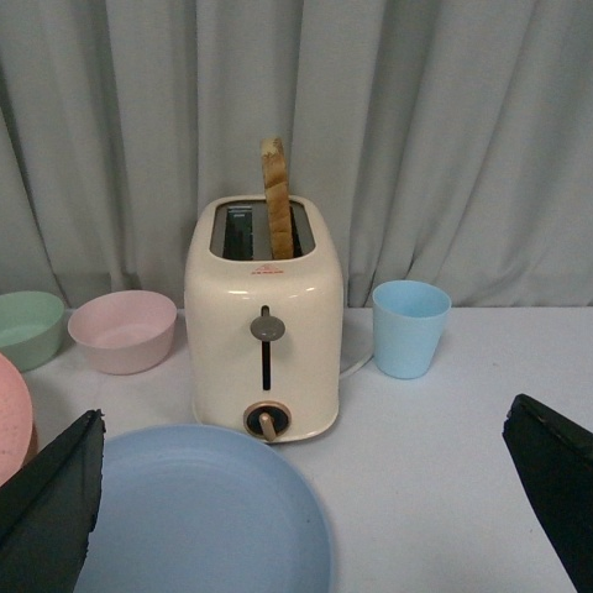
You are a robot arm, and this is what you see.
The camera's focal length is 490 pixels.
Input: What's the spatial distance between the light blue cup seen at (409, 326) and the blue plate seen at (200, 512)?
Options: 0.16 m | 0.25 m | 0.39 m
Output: 0.25 m
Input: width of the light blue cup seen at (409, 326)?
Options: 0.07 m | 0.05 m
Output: 0.07 m
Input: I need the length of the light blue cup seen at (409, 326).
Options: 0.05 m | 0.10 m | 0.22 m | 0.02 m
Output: 0.10 m
